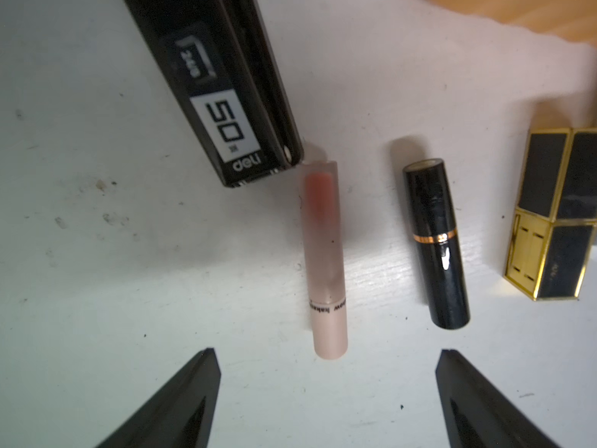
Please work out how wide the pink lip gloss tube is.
2 cm
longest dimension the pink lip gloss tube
10 cm
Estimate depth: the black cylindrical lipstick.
11 cm
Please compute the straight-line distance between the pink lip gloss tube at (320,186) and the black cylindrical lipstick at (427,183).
5 cm
